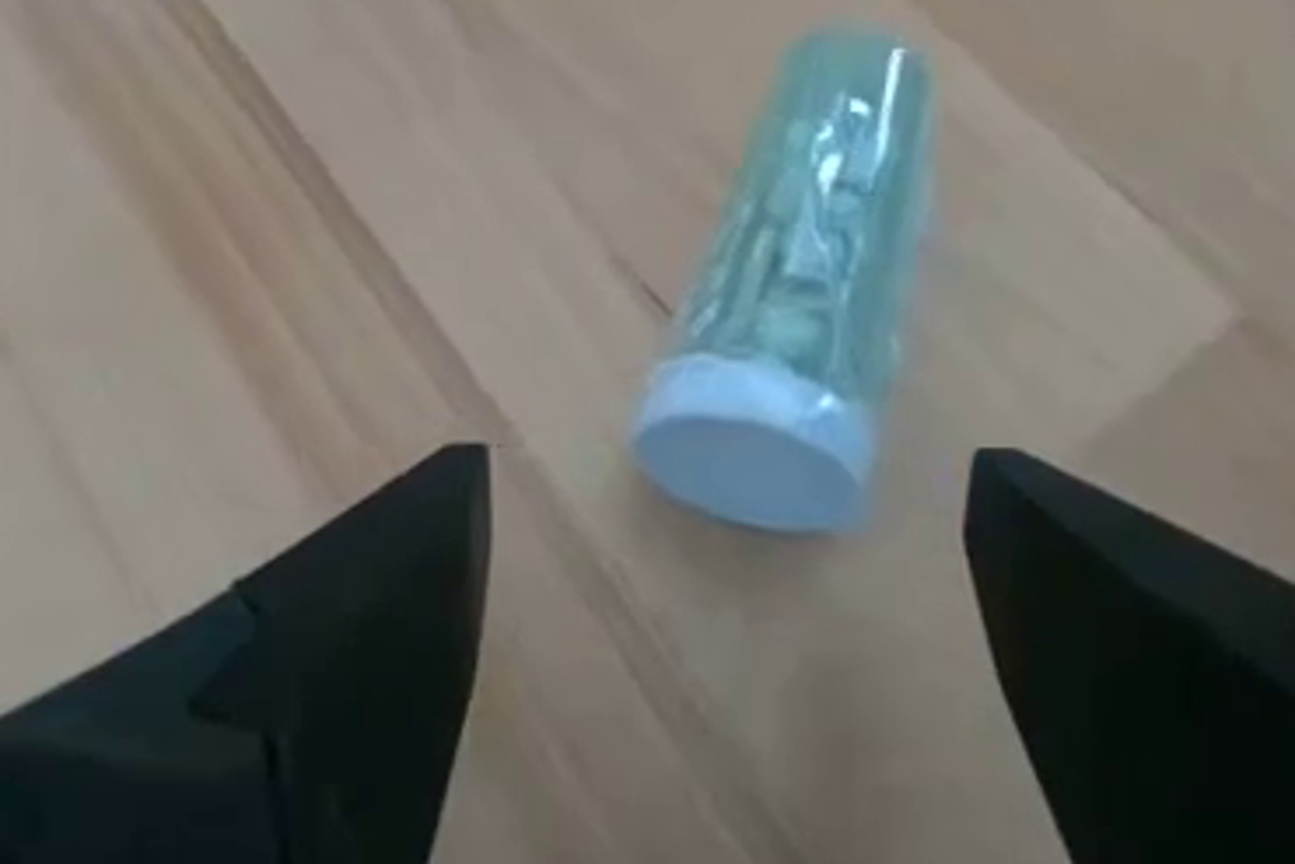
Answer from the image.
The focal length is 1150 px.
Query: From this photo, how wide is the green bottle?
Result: ~2.4 centimeters
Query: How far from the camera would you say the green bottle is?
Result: ~13.2 centimeters
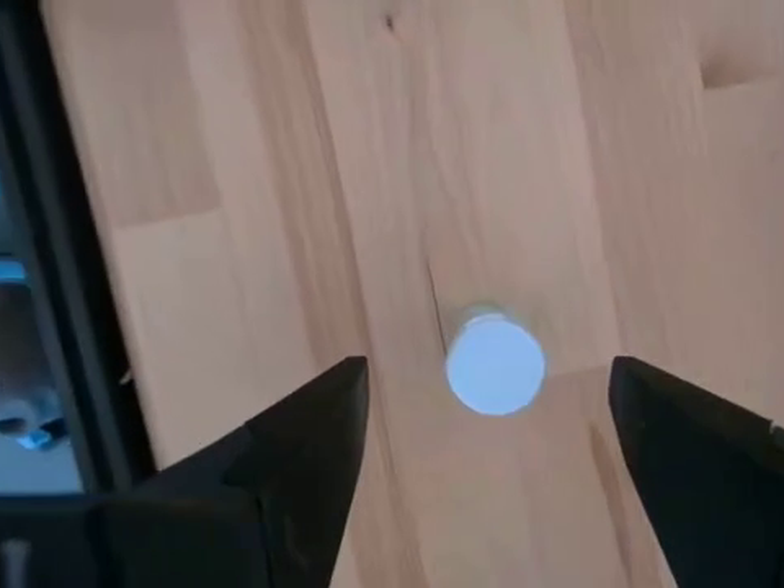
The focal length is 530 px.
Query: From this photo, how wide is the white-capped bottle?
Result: ~2.7 centimeters
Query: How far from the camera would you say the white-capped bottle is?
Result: ~14.5 centimeters
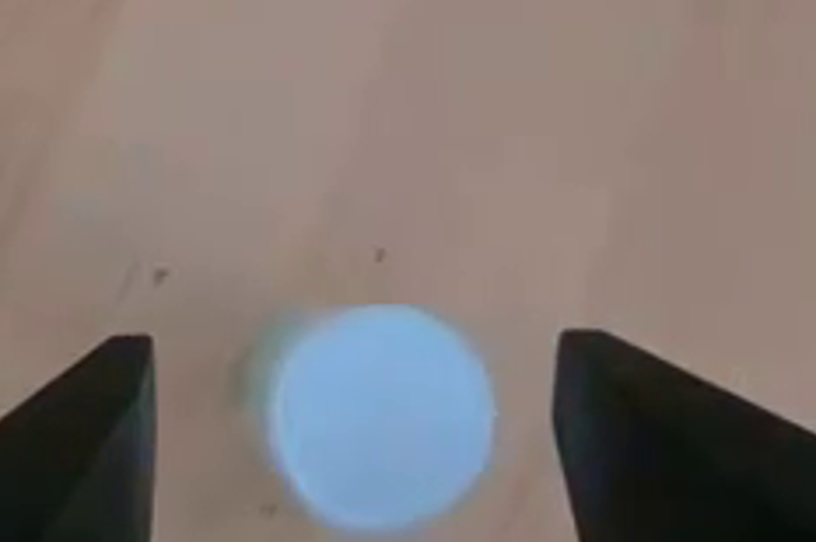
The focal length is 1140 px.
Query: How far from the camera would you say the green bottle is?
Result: ~13.3 centimeters
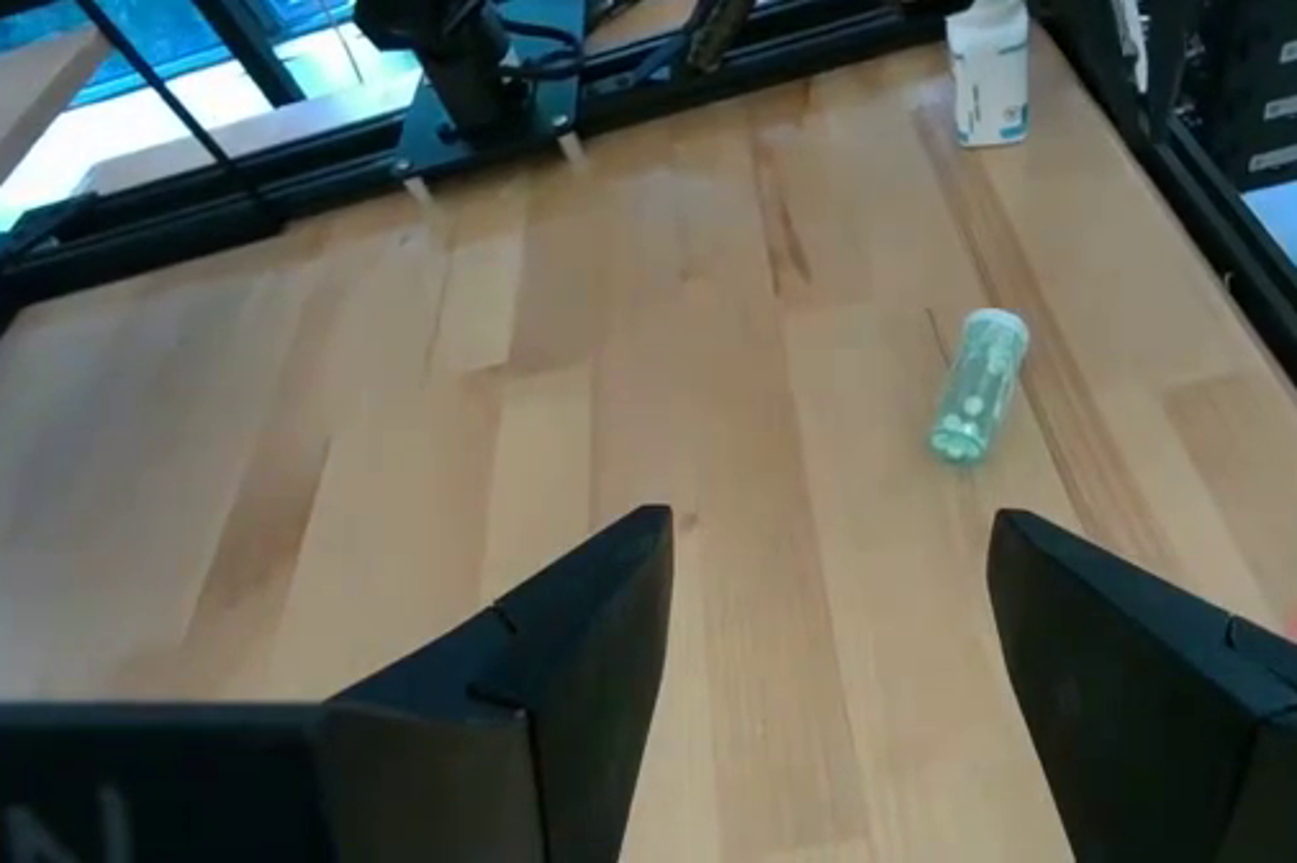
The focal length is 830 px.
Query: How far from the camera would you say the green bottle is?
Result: ~32.5 centimeters
